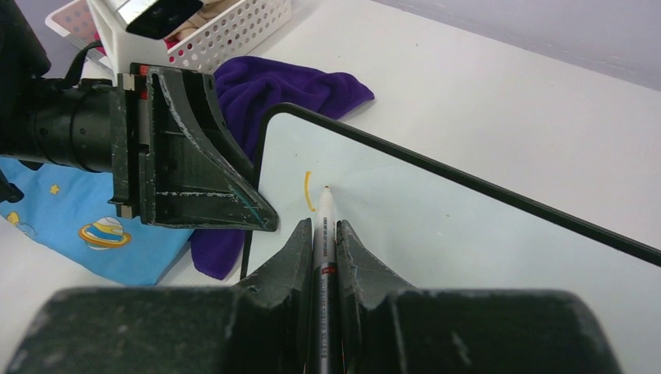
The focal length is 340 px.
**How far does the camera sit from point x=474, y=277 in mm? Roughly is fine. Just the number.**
180

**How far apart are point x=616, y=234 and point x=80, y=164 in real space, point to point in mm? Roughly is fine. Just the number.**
297

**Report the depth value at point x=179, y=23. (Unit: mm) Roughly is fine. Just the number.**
220

